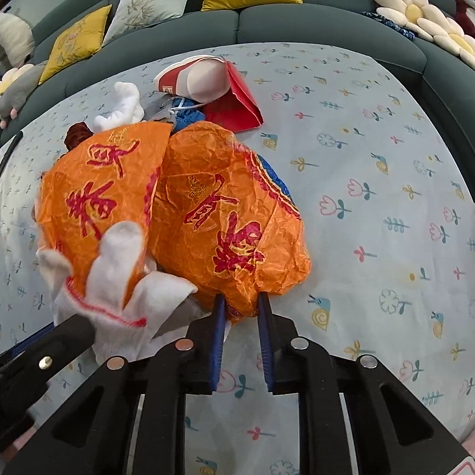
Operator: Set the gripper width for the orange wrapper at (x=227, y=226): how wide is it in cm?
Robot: 8.4 cm
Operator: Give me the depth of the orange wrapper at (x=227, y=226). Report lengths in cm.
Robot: 11.5 cm
